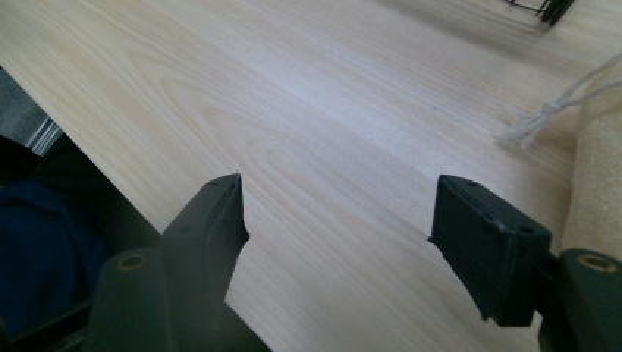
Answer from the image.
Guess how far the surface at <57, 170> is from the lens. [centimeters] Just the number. 31.1
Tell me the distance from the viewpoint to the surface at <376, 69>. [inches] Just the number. 6.6
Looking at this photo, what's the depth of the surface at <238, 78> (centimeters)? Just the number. 19.2
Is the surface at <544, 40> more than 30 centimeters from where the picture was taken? No.
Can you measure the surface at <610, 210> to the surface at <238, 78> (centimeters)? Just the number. 18.1
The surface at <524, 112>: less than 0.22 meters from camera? Yes.
